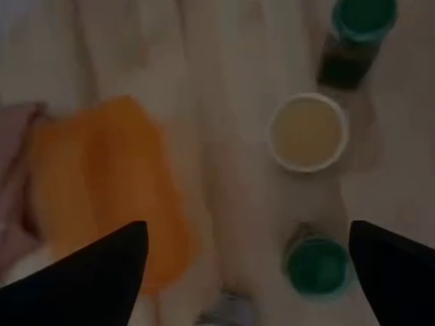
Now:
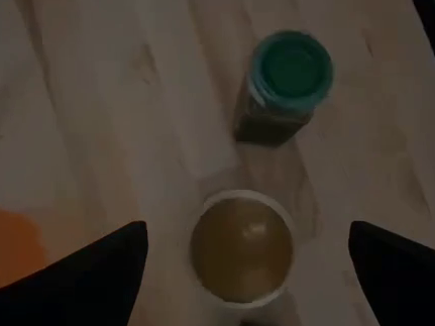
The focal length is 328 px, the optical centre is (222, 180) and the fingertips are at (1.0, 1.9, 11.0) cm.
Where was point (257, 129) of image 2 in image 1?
[335, 67]
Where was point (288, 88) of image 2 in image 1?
[359, 25]
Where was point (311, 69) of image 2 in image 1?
[380, 7]
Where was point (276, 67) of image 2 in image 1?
[352, 10]
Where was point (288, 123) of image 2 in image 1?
[358, 59]
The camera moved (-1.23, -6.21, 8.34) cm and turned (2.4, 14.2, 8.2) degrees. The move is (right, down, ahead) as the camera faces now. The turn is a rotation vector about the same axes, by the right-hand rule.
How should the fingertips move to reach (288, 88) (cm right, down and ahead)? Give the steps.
Match in image 1: (359, 25)
Lens distortion: small
Without the rotation = (359, 25) rotated by (-2.4, -14.2, -8.2) degrees = (249, 39)
Disparity in y = 39 - 88 = -49 px
Pixels from centre = 39 - 180 = -141 px
Depth = (focal length × move down - pixels from centre × move ahead) / disparity = (328 × (-6.21) - (-141) × 8.34) / (-49) = (-2036.88 - (-1175.94)) / (-49) = -860.94 / (-49) = 17.6 cm
Right of the camera = (x - centre x) × depth / focal length = (288 - 222) × 17.6 / 328 = 3.5 cm
Down from the camera = (y - centre y) × depth / focal length = (88 - 180) × 17.6 / 328 = -4.9 cm
Offset = (right, down, depth) - fingertips = (3.5, -4.9, 17.6) - (1.0, 1.9, 11.0) = (2.5, -6.8, 6.6) cm
Between the fingers? no
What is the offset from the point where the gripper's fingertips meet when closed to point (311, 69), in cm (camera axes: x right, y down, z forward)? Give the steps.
Match in image 1: (380, 7)
Lens distortion: small
Without the rotation = (380, 7) rotated by (-2.4, -14.2, -8.2) degrees = (265, 23)
Disparity in x = 265 - 311 = -46 px
Pixels from centre = 265 - 222 = 43 px
Depth = (focal length × move right - pixels from centre × move ahead) / disparity = (328 × (-1.23) - 43 × 8.34) / (-46) = (-403.44 - 358.62) / (-46) = -762.06 / (-46) = 16.6 cm
Right of the camera = (x - centre x) × depth / focal length = (311 - 222) × 16.6 / 328 = 4.5 cm
Down from the camera = (y - centre y) × depth / focal length = (69 - 180) × 16.6 / 328 = -5.6 cm
Offset = (right, down, depth) - fingertips = (4.5, -5.6, 16.6) - (1.0, 1.9, 11.0) = (3.5, -7.5, 5.6) cm
Between the fingers? no
